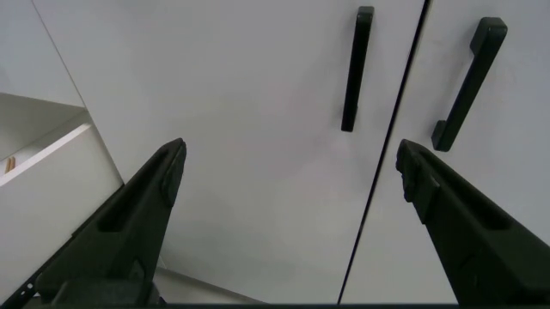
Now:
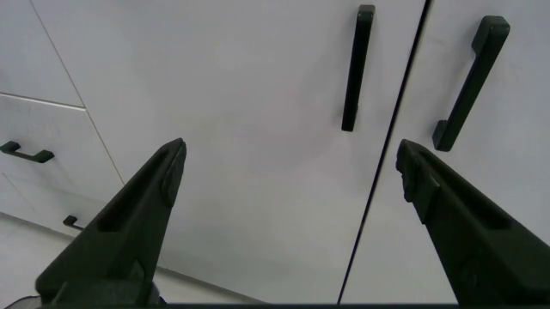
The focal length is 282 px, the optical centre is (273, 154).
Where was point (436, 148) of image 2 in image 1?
[435, 148]
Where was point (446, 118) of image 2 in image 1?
[445, 119]
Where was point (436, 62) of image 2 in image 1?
[434, 62]
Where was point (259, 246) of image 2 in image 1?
[258, 247]
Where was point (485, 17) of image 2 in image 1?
[482, 19]
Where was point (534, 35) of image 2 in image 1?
[531, 36]
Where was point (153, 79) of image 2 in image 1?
[153, 79]
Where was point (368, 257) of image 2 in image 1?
[367, 258]
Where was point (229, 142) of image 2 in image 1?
[228, 142]
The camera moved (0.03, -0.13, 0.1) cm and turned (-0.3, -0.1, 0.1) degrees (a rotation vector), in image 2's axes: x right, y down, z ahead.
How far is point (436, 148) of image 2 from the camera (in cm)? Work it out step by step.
Same point in image 1: (435, 148)
Lens distortion: small
With the camera's turn undone = (435, 148) rotated by (0.3, 0.1, -0.1) degrees = (436, 146)
Disparity in y = 146 - 148 = -2 px, too small to triangulate
Depth ≈ 24.4 cm
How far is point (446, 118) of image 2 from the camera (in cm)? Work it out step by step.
Same point in image 1: (445, 119)
Lens distortion: small
With the camera's turn undone = (445, 119) rotated by (0.3, 0.1, -0.1) degrees = (446, 117)
Disparity in y = 117 - 118 = -1 px, too small to triangulate
Depth ≈ 23.5 cm
